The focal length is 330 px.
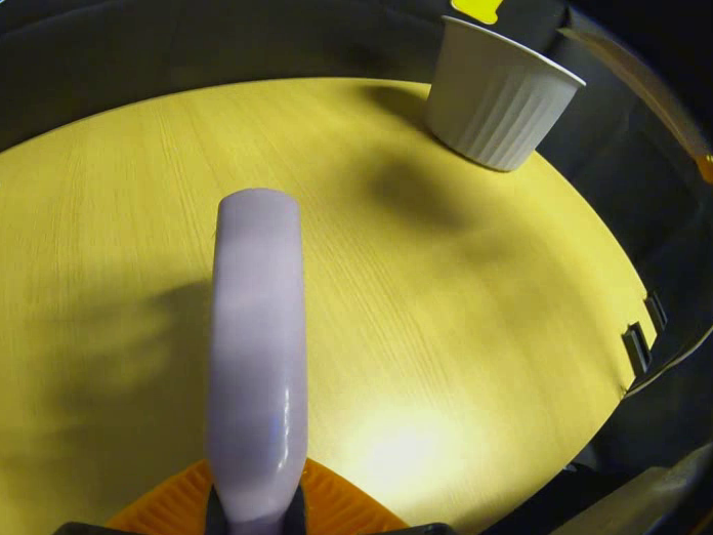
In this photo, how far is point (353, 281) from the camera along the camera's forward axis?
249mm

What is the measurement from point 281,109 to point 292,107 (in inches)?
0.65

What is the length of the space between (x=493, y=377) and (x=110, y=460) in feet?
0.95

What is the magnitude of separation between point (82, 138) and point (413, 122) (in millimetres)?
439

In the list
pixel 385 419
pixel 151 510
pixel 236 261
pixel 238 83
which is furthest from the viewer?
pixel 238 83

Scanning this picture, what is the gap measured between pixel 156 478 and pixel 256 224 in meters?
0.18

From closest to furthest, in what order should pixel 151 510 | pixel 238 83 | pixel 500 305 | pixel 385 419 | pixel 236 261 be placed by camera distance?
pixel 151 510, pixel 236 261, pixel 385 419, pixel 500 305, pixel 238 83

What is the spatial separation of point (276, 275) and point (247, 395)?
2.06 inches

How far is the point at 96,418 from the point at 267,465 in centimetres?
15.2

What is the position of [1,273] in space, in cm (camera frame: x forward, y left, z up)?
(16.1, 30.5, 0.9)

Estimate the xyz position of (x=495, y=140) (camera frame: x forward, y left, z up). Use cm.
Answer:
(35.5, -18.4, 17.7)

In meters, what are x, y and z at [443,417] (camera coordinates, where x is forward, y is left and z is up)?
(0.209, -0.070, -0.116)

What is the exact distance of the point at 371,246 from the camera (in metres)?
0.27

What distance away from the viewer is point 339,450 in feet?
0.58

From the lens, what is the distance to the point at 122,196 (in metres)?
0.24

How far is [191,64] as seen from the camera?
0.33 m

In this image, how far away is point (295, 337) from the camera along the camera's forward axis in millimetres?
116

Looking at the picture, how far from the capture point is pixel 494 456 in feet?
0.66

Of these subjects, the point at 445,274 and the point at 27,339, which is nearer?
the point at 27,339

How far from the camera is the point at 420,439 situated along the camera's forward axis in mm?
196

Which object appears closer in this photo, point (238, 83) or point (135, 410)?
point (135, 410)

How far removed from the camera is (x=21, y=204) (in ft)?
0.67

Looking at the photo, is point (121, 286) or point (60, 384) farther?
point (121, 286)
